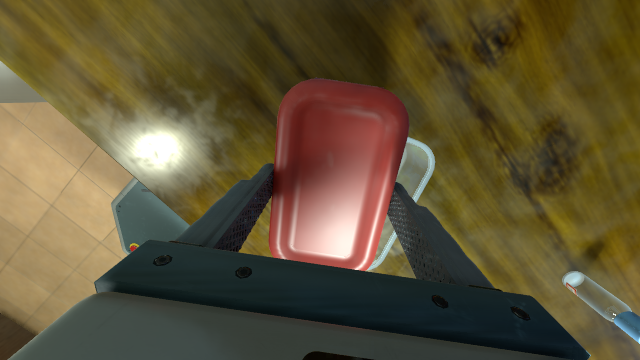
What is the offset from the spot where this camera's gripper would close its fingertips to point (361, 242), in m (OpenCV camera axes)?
(0.027, 0.051, 0.000)

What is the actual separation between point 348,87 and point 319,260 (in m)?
0.15

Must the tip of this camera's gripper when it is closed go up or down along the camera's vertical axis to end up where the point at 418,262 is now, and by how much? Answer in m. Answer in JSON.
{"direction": "down", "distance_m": 0.040}

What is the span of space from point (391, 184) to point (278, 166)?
0.09 meters

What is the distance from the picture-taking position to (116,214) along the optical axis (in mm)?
934

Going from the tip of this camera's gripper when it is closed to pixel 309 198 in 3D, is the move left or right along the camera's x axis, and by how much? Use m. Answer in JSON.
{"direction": "left", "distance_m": 0.019}

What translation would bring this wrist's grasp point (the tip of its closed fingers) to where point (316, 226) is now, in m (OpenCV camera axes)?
(-0.013, 0.036, -0.001)

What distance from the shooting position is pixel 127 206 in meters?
0.92

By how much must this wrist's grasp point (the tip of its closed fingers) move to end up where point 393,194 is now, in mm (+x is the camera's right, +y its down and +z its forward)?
(49, 7, -20)

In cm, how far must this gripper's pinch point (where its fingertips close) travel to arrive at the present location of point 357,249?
6.3

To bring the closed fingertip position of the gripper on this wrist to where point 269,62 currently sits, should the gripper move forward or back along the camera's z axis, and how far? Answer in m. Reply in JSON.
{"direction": "forward", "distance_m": 0.055}

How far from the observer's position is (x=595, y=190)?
0.29 m

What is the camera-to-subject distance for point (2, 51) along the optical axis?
0.901ft

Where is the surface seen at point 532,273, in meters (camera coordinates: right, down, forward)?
(0.304, 0.134, 0.336)

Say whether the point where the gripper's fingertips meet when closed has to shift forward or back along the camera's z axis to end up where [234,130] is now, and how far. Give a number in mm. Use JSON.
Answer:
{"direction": "forward", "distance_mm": 83}

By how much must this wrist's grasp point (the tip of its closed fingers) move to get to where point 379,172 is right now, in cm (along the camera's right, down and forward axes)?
(3.7, -1.1, -2.4)

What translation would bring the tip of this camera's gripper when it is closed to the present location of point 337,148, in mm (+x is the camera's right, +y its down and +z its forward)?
(3, -29, -27)

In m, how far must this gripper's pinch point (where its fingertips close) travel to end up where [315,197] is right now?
0.02

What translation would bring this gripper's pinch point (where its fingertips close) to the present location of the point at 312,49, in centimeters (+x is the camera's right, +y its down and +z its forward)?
(-1.8, -14.7, 4.8)

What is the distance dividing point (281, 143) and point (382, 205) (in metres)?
0.10
